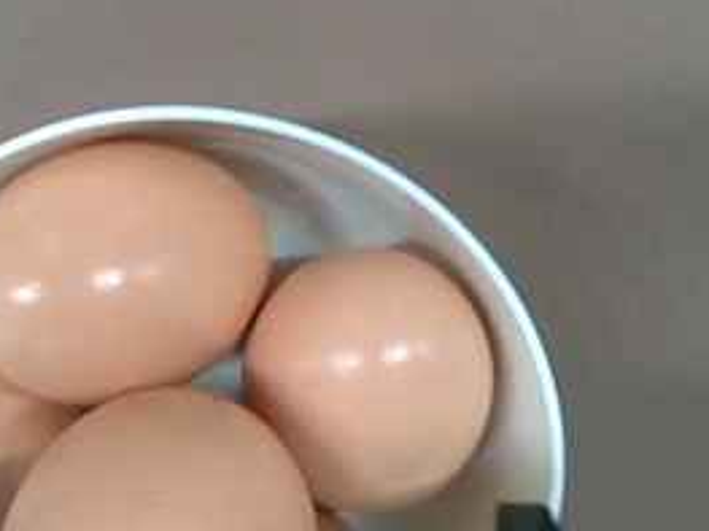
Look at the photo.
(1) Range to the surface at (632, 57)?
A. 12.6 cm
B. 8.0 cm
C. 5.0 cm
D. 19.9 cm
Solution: D. 19.9 cm
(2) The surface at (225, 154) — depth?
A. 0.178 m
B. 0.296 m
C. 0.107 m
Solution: A. 0.178 m
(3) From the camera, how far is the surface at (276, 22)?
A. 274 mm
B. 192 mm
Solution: B. 192 mm
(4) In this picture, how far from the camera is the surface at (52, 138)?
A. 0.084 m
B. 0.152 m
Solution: B. 0.152 m
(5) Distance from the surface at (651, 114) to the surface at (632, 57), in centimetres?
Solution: 1.2 cm
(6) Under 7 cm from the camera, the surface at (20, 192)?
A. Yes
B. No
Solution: B. No
